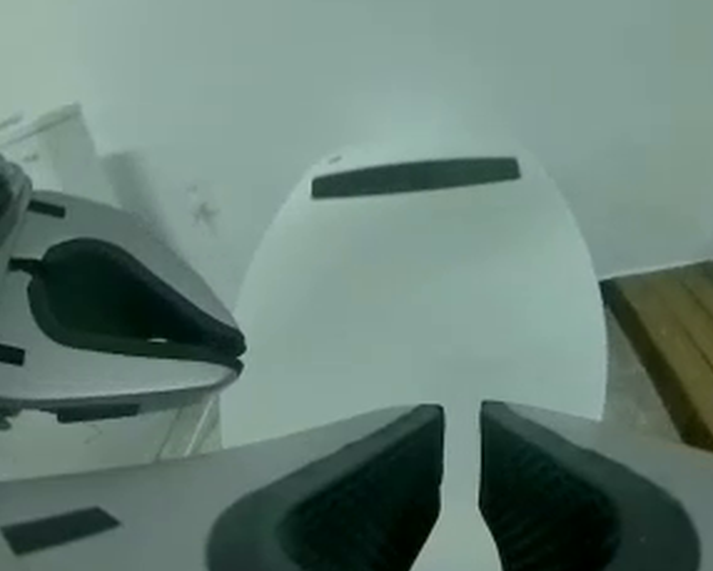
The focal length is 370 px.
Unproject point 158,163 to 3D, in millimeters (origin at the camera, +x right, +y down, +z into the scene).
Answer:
(-466, -261, 840)

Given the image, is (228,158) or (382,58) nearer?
(382,58)

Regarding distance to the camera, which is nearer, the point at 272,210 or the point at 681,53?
the point at 681,53

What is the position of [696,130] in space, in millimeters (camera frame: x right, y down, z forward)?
(714, -317, 542)

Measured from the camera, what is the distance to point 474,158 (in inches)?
19.53

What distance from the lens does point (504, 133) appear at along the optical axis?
0.645 meters

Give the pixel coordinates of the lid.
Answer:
(425, 275)

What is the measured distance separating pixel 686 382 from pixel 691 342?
109 mm

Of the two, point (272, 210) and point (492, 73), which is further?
point (272, 210)

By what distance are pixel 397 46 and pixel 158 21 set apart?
18.64 inches

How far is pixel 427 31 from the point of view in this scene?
0.557 m

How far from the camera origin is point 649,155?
60.4 centimetres

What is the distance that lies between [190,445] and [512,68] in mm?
1082

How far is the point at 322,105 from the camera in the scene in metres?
0.685

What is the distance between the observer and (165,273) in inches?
7.04

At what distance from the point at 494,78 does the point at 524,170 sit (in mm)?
256

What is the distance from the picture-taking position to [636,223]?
704 millimetres

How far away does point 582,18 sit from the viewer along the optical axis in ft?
1.568
